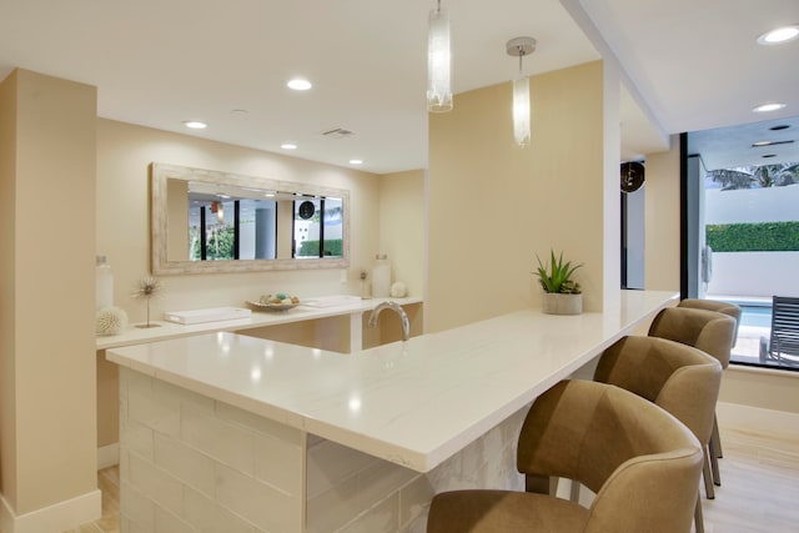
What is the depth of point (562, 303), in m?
2.09
